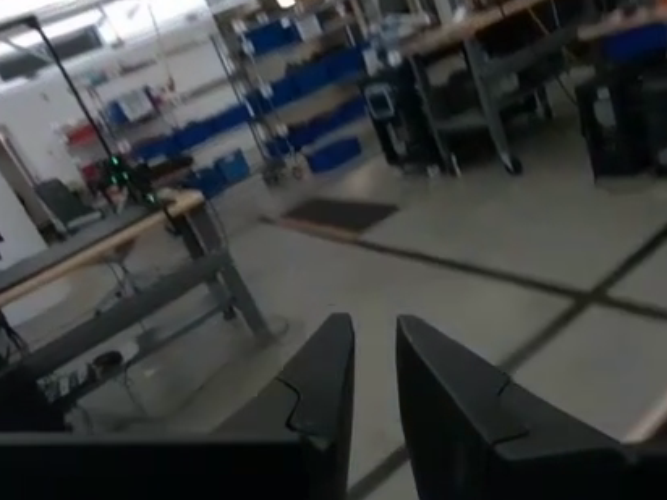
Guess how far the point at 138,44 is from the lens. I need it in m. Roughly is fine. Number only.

4.7

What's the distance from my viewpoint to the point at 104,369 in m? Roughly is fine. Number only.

2.6

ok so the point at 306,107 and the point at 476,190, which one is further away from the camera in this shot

point at 306,107

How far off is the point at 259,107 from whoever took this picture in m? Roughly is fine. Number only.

5.1

